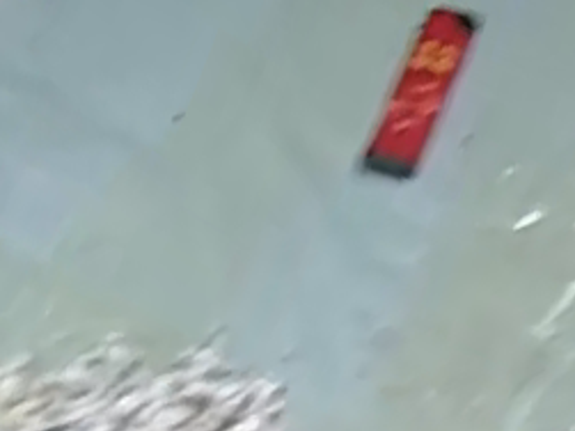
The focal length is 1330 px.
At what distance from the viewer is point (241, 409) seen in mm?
362

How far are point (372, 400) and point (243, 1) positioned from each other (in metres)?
0.19

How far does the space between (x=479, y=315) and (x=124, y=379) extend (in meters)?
0.10

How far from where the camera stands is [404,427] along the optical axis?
1.188ft

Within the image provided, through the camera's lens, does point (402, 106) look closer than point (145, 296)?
No

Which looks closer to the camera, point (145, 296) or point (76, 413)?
point (76, 413)

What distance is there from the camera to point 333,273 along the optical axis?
1.302ft

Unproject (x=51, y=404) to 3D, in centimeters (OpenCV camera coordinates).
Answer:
(-6.2, 5.0, 35.6)

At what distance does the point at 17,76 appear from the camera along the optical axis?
46.5 centimetres

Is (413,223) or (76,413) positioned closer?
(76,413)

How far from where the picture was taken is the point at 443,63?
44.9 centimetres

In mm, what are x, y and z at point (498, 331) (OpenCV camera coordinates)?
(62, 34, 385)

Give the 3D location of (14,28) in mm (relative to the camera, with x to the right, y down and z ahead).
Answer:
(-95, -66, 483)

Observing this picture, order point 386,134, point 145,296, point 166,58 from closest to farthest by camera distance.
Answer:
point 145,296 → point 386,134 → point 166,58

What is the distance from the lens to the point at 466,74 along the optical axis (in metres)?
0.45

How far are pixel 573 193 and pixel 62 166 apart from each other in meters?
0.16

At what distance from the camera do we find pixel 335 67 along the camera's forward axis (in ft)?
1.51

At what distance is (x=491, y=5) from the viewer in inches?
18.58

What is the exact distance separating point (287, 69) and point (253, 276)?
10.0cm

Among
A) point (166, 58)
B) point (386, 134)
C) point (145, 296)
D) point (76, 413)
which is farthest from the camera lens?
point (166, 58)

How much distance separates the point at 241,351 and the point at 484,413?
0.07 meters

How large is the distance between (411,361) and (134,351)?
7.8 cm

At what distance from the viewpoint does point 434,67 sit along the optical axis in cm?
44.7
